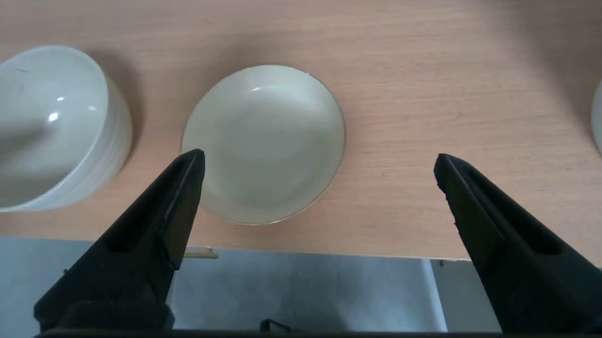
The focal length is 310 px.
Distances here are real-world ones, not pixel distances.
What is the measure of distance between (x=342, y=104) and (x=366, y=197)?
0.087 meters

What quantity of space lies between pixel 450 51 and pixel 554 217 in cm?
16.1

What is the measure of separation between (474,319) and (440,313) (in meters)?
0.367

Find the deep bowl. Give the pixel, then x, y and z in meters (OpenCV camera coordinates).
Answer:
(47, 122), at (-0.257, -0.046, 0.312)

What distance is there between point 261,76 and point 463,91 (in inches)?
7.07

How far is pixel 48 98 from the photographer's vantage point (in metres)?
0.301

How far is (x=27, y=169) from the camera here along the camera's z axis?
288 mm

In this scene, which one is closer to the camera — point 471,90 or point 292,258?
point 471,90

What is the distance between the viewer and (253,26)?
0.321 m

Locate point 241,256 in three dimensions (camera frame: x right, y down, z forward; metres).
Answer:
(-0.193, 0.295, 1.016)

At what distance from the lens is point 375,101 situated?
0.899 ft

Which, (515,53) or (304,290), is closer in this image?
(515,53)

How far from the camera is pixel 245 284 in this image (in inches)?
39.23

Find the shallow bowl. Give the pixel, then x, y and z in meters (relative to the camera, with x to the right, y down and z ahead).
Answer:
(263,141), at (-0.032, -0.024, 0.278)

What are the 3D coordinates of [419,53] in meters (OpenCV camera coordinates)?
(0.111, -0.105, 0.282)

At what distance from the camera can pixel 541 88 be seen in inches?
10.05

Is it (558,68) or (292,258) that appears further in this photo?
(292,258)

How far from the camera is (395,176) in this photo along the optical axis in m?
0.251

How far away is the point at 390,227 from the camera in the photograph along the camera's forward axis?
239 millimetres
